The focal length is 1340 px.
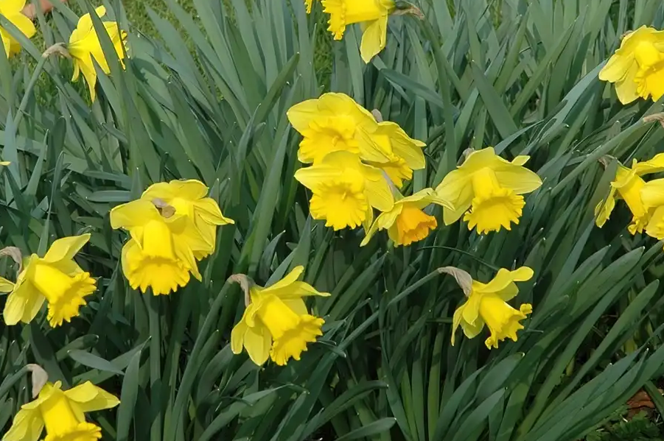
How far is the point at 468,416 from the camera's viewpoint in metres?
2.20

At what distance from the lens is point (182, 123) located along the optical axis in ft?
7.01

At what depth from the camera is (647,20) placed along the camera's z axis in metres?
2.47

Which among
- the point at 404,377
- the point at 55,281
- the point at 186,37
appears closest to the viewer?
the point at 55,281

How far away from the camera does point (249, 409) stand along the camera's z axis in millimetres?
2079

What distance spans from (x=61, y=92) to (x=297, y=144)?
41 centimetres

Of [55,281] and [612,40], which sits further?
[612,40]

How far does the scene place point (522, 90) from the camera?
2299 millimetres

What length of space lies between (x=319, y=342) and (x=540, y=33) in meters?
0.78

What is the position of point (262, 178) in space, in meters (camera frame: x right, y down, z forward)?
(-0.11, -0.07, 2.22)

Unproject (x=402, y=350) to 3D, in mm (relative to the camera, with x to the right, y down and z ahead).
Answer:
(114, 211, 2186)

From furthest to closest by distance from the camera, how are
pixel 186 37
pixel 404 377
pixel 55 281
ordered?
pixel 186 37 > pixel 404 377 > pixel 55 281

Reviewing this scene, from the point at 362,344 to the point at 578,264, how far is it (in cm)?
42

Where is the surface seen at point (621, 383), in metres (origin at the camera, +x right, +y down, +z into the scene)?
(0.49, 0.28, 2.29)

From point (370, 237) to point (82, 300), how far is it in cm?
45

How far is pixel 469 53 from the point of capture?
2.30 meters

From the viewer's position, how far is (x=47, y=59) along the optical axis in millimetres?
2289

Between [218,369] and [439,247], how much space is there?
0.39m

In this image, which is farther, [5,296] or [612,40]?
[612,40]

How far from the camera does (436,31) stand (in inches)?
95.1

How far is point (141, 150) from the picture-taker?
2112 millimetres

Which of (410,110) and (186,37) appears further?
(186,37)

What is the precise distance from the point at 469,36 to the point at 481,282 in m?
0.50
